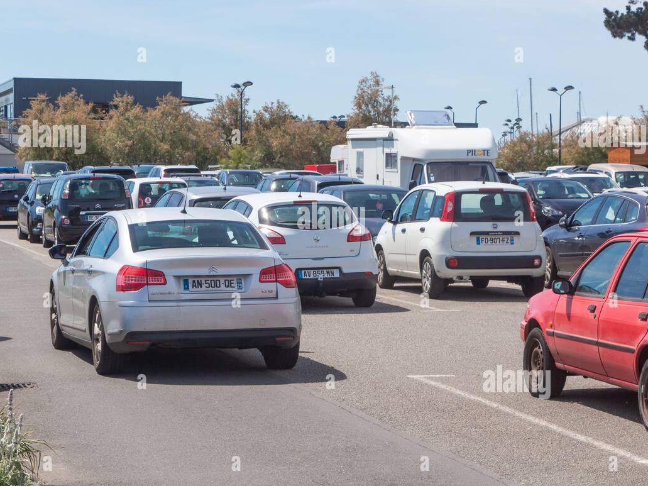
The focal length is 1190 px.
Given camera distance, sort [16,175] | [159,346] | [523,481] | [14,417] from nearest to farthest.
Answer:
1. [523,481]
2. [14,417]
3. [159,346]
4. [16,175]

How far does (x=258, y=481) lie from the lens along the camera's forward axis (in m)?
6.88

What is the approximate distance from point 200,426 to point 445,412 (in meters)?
1.96

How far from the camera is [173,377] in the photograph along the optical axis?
10.8 metres

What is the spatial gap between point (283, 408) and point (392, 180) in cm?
2011

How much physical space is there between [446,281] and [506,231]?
1175mm

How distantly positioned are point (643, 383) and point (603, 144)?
6127 cm

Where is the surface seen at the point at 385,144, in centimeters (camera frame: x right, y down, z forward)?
(153, -243, 2950)

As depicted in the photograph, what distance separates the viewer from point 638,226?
57.0 feet

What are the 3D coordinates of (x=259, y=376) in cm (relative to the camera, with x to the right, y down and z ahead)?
(-59, 123, 1091)

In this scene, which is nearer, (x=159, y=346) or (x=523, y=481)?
(x=523, y=481)

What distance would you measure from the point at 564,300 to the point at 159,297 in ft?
11.5

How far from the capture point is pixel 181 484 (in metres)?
6.81

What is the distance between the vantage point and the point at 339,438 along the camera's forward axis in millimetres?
8259

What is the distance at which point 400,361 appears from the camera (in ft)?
38.9

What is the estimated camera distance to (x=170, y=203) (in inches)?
875

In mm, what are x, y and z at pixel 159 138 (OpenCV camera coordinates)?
(-10183, -6476, 73906)

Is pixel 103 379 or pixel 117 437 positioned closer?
pixel 117 437

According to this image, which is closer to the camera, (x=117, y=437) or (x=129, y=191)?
(x=117, y=437)

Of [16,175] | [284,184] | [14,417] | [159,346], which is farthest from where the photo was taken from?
[16,175]

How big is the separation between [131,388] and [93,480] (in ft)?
10.8

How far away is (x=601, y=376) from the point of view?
9.07 m

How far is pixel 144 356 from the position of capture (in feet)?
39.3
